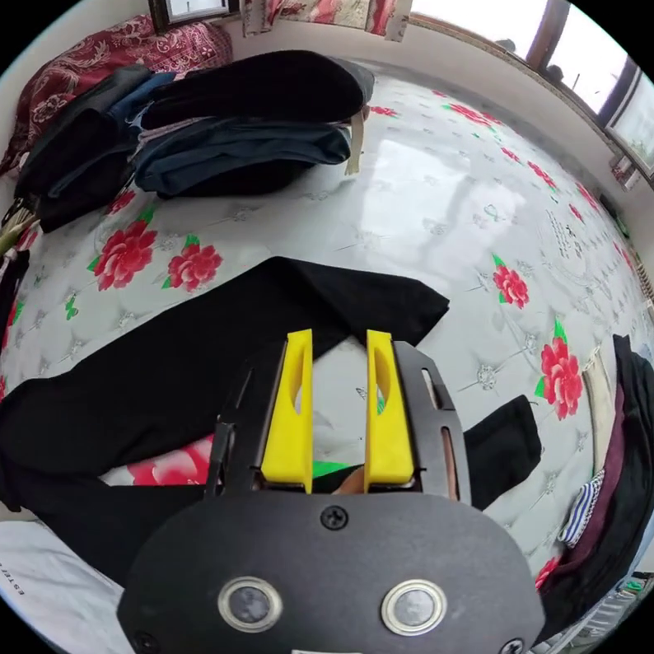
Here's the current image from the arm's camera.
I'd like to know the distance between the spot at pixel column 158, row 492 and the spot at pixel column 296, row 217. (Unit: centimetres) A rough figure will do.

~41 cm.

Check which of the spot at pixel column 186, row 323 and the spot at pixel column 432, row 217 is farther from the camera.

The spot at pixel column 432, row 217.

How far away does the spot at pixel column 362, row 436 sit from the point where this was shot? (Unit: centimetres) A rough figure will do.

~23 cm.

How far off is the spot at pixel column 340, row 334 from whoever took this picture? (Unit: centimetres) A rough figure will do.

~26 cm.

